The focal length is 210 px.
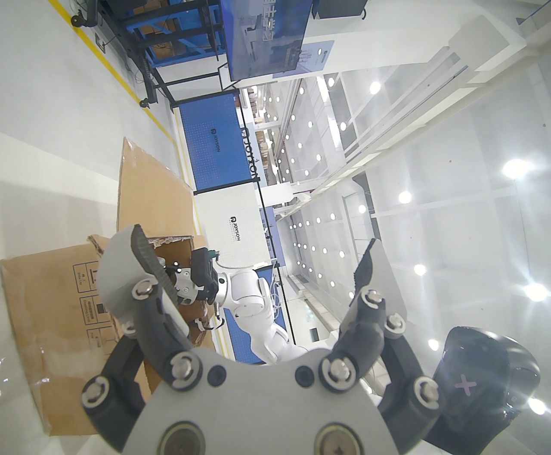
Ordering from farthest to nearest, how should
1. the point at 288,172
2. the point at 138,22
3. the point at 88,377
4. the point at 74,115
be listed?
the point at 288,172 → the point at 138,22 → the point at 74,115 → the point at 88,377

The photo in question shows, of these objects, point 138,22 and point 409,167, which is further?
point 409,167

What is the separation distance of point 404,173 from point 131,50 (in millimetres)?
4692

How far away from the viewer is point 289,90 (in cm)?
531.9

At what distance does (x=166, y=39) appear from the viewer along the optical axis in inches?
77.73

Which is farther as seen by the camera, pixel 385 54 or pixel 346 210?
pixel 346 210

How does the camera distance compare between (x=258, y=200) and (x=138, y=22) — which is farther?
(x=258, y=200)

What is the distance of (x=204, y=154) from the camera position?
10.665ft

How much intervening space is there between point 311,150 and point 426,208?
3.41 meters

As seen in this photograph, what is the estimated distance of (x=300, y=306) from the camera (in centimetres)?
619.1

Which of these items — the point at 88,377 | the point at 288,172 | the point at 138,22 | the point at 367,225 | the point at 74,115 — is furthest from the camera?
the point at 288,172

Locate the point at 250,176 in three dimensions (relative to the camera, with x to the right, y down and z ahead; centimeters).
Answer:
(-19.9, -85.6, 324.2)

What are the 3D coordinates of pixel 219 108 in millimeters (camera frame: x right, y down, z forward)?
(-709, -1971, 3259)

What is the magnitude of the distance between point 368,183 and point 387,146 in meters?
0.89

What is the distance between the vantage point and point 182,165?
3.22m

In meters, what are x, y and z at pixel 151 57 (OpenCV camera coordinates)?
(-1.330, -2.061, 2.301)

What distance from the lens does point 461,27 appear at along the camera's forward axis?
2.30 m

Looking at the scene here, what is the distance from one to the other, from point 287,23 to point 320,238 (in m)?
5.53

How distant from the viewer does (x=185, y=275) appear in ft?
1.43

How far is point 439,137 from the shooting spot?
11.333 feet

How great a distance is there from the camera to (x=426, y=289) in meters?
3.92

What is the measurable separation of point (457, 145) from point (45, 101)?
16.516ft

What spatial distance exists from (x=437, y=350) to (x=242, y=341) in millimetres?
3769
